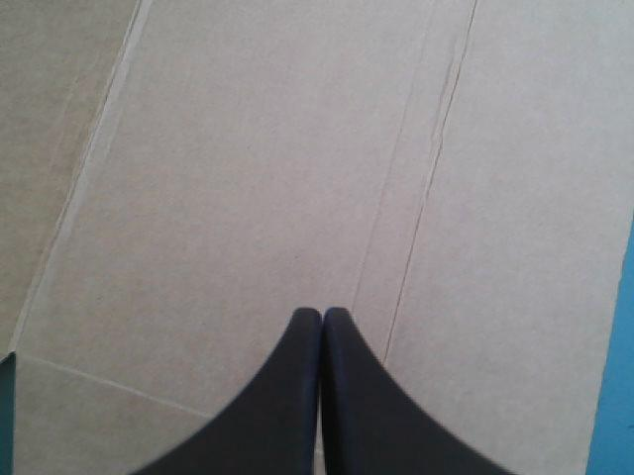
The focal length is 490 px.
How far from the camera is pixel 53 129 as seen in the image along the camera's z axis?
0.911 feet

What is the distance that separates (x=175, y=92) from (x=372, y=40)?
11.3 cm

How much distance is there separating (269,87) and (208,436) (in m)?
0.227

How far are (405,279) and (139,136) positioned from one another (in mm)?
164

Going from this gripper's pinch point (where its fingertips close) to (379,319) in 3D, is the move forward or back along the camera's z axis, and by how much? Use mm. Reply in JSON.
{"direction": "forward", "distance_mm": 122}

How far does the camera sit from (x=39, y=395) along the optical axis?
0.253 metres

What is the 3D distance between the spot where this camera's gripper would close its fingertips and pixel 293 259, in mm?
132

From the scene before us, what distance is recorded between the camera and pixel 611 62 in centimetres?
25.6

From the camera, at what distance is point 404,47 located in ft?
0.878

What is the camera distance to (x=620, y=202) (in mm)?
244

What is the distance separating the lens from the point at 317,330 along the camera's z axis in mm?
105

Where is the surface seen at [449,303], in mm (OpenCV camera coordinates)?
(66, 44, 243)

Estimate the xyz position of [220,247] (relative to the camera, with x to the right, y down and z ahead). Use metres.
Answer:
(-0.050, 0.018, 0.258)

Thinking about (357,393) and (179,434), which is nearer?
(357,393)

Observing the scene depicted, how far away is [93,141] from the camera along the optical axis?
0.901ft

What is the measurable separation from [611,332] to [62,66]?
1.056 ft

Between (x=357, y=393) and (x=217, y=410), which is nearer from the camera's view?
(x=357, y=393)

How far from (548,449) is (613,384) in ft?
0.142

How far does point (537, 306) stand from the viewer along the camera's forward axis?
0.239 m

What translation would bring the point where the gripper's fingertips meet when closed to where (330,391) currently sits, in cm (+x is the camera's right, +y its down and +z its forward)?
(0.1, 0.0, -3.3)

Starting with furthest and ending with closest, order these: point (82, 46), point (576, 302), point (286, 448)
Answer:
1. point (82, 46)
2. point (576, 302)
3. point (286, 448)

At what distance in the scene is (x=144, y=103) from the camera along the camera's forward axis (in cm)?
27.6

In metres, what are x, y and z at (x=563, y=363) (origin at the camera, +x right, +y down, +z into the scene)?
(0.117, 0.071, 0.234)

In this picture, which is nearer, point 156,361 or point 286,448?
point 286,448

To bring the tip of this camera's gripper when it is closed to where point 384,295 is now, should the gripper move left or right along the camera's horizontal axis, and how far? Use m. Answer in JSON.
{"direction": "right", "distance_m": 0.033}

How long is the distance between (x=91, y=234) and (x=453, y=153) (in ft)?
0.647

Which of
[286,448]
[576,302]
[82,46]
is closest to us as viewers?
[286,448]
